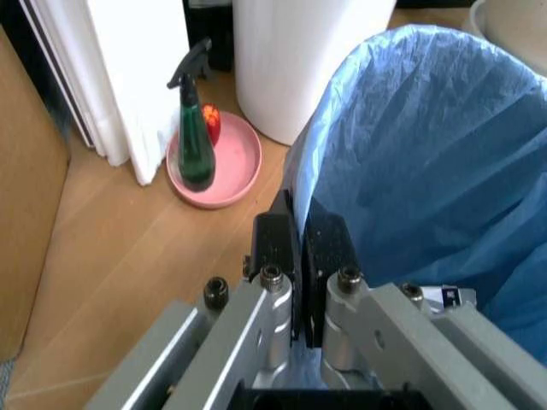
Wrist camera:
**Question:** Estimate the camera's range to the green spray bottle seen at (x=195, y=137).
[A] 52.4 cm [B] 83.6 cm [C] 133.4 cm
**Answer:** A

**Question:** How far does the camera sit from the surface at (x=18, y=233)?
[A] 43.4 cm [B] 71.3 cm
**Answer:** A

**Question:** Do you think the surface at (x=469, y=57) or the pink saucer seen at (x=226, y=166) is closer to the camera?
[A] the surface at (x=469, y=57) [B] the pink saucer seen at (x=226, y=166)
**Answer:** A

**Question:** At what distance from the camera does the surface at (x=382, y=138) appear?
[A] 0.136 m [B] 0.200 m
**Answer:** B

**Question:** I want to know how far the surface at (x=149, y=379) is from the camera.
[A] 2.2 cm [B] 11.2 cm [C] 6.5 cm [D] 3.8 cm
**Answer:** C

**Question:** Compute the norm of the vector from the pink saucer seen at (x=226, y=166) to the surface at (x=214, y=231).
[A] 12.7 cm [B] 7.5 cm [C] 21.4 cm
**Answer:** A

